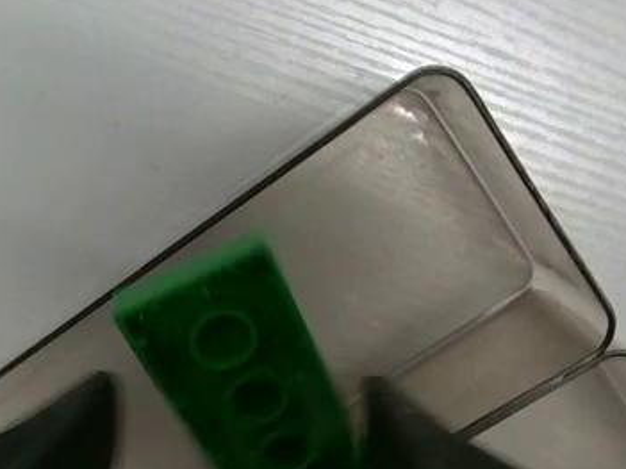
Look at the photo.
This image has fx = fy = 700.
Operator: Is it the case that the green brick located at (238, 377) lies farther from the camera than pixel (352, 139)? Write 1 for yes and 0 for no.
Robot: 0
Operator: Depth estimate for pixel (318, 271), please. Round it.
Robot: 22 cm
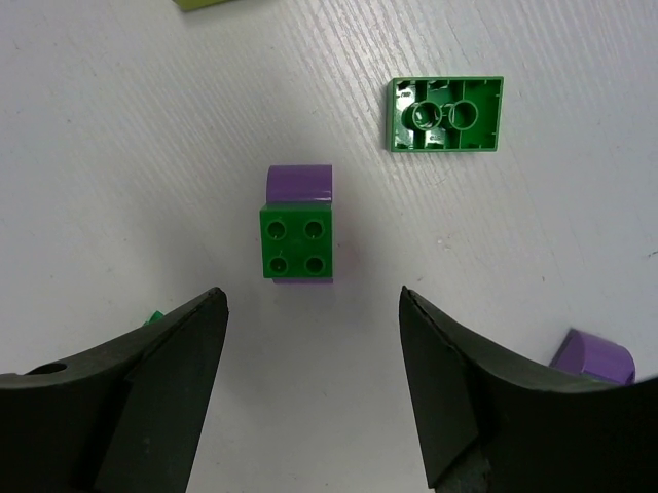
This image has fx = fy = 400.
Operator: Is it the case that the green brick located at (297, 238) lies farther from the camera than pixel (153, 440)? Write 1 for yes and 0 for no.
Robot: 1
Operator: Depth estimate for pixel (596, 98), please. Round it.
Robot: 19 cm
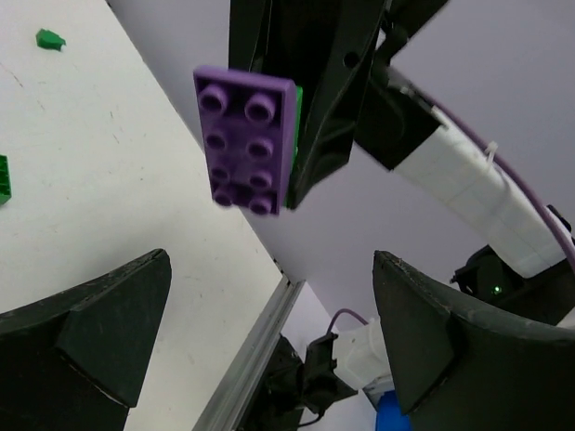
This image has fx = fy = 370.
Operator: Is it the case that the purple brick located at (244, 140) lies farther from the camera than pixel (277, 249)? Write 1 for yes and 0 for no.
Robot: 0
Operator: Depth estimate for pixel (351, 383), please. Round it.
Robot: 49 cm
